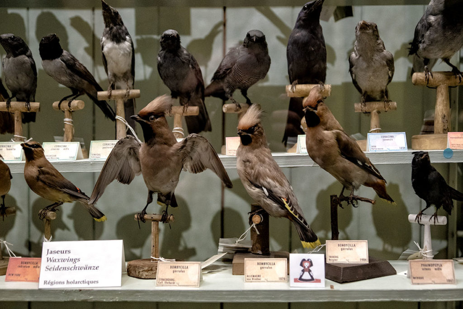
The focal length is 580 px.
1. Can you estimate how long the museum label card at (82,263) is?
about 10.4 centimeters
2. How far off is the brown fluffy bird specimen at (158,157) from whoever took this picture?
about 73.5 centimeters
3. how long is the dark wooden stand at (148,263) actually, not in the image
about 8.7 centimeters
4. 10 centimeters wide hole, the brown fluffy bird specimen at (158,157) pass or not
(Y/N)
N
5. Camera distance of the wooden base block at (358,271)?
about 72.8 centimeters
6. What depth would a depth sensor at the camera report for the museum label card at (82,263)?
about 71.3 centimeters
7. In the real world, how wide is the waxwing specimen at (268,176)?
about 5.1 centimeters
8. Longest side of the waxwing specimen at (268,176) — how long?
about 18.4 centimeters
